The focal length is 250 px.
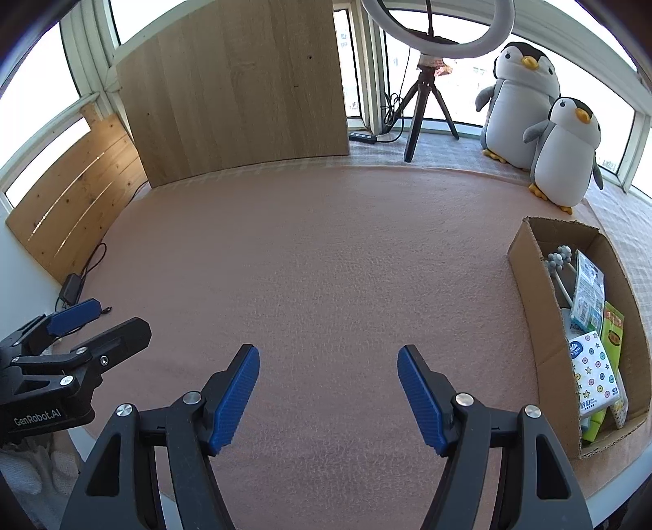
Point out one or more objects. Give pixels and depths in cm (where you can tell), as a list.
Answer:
- wooden board [236,94]: 36.9 cm
- green packet [613,330]
- dotted tissue pack [590,374]
- white-blue packet [588,292]
- tripod [424,102]: 34.2 cm
- pink mat [326,253]: 30.4 cm

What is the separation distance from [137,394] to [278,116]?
51.2 centimetres

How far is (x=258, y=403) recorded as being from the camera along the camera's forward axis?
21.2 cm

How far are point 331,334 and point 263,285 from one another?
0.338 feet

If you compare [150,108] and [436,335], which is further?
[150,108]

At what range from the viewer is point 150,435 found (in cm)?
5.5

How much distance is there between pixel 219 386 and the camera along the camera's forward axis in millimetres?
79

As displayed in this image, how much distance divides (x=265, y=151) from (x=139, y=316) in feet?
1.28

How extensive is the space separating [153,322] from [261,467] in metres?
0.24

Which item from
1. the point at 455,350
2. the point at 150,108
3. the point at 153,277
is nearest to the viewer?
the point at 455,350

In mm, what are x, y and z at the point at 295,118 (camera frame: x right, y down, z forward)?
(-61, -312, 401)

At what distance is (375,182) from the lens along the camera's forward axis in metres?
0.38

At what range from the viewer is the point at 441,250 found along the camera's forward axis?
28.2 centimetres

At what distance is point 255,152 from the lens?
0.46 meters

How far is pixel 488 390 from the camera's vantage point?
0.602 feet

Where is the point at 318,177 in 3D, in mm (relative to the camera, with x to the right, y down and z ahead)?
(-15, -181, 407)

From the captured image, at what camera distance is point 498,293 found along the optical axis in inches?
9.30

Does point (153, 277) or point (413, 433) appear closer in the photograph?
point (413, 433)
